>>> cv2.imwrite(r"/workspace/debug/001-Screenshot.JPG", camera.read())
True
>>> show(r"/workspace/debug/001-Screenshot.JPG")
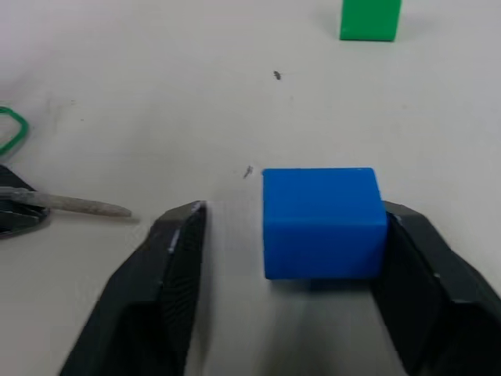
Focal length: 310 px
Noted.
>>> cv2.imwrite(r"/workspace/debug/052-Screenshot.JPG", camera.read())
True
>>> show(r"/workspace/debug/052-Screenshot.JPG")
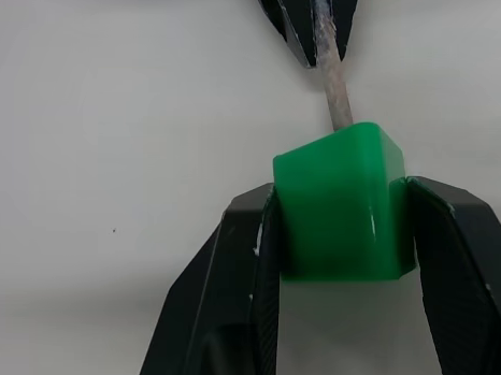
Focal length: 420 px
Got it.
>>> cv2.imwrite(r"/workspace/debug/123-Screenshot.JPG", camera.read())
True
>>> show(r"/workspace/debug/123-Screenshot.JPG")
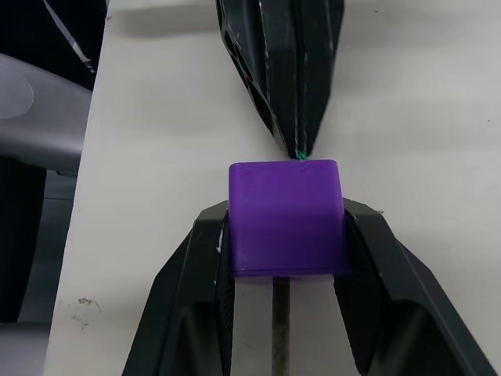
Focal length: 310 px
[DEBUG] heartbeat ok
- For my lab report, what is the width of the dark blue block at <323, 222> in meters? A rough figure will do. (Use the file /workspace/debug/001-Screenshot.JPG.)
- 0.03 m
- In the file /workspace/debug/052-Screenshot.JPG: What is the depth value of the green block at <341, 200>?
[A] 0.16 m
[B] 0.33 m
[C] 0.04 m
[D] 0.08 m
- D
